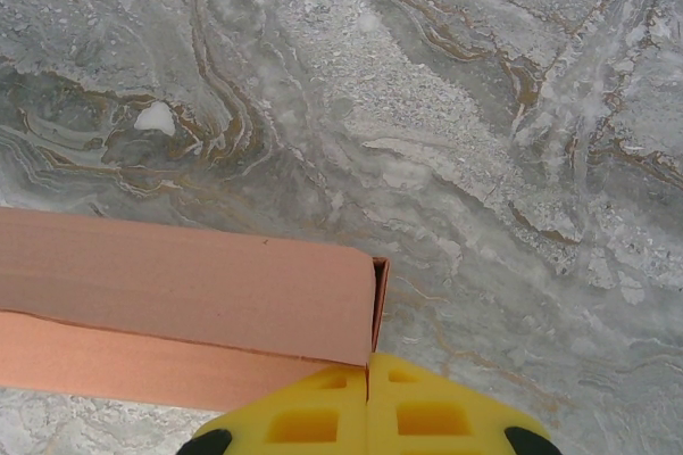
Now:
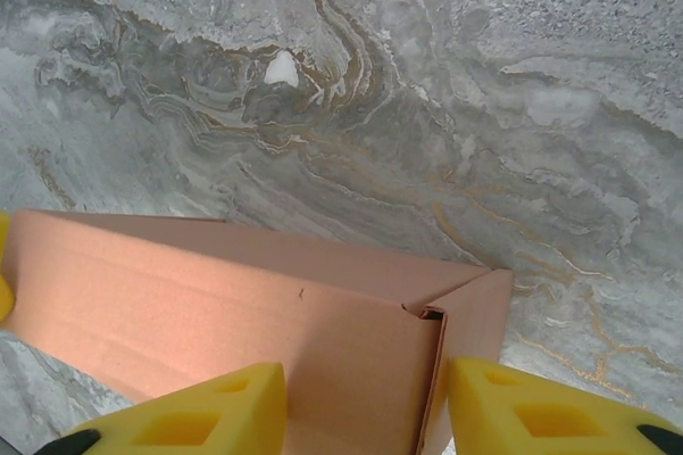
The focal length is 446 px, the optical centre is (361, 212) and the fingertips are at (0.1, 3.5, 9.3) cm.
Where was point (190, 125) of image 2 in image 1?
[25, 160]
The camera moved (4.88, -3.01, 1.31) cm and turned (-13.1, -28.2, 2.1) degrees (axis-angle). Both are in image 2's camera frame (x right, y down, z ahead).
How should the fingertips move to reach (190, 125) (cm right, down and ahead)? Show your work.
In image 1: (25, 160)
Lens distortion: small
With the camera's turn undone = (25, 160) rotated by (13.1, 28.2, -2.1) degrees = (282, 79)
Parallax in x = 282 − 190 = 92 px
Pixels from centre = 282 − 361 = -79 px
Depth = (focal length × move right − pixels from centre × move ahead) / parallax = (446 × 4.88 − (-79) × 1.31) / 92 = (2176.48 − (-103.49)) / 92 = 2279.97 / 92 = 24.8 cm
Right of the camera = (x − centre x) × depth / focal length = (190 − 361) × 24.8 / 446 = -9.5 cm
Down from the camera = (y − centre y) × depth / focal length = (125 − 212) × 24.8 / 446 = -4.8 cm
Offset = (right, down, depth) − fingertips = (-9.5, -4.8, 24.8) − (0.1, 3.5, 9.3) = (-9.6, -8.3, 15.5) cm
Would closing now pinch that exact spot? no
